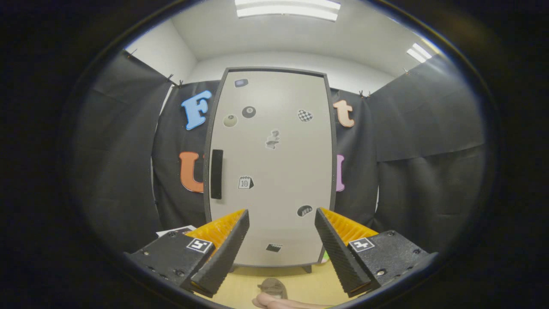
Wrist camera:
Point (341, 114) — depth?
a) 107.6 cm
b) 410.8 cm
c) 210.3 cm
a)
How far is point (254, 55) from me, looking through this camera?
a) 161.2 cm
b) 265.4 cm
a)
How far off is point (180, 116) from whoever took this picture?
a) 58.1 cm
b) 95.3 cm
b)
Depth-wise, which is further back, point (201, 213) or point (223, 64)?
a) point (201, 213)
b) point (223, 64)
b)
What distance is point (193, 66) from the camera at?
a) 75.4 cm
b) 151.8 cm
b)
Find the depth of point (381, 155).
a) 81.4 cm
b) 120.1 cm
a)
